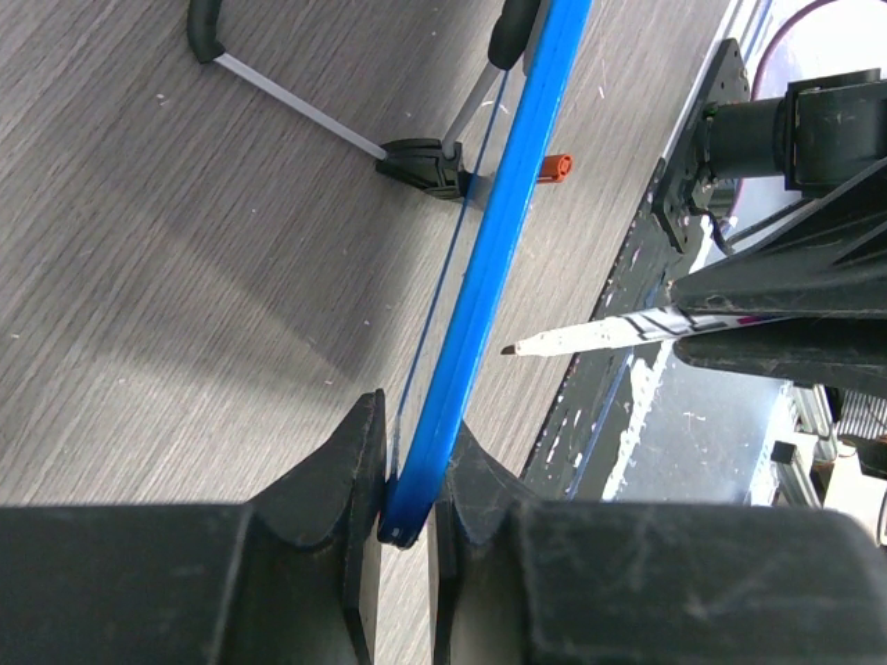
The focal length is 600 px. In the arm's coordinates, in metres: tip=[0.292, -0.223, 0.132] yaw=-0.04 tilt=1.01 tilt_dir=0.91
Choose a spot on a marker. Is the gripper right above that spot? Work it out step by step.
Marker: at (659, 324)
Where the gripper would land: (201, 357)
Offset right in the image ≈ 0.077 m
Offset up in the image ≈ 0.017 m
Image right, in the arm's axes = (cos(yaw), sin(yaw)) = (cos(-0.04), sin(-0.04)) = (0.999, -0.040)
Image up, in the arm's axes = (-sin(yaw), cos(yaw)) = (0.040, 0.999)
Move = offset right · image right + offset up · image up = 0.077 · (0.999, -0.040) + 0.017 · (0.040, 0.999) = (0.078, 0.014) m
Target = tip + move = (0.292, -0.223) + (0.078, 0.014) = (0.370, -0.209) m
Distance to move = √(0.078² + 0.014²) = 0.079 m
Lined up (within 0.02 m)? 0.079 ≥ 0.02, so no
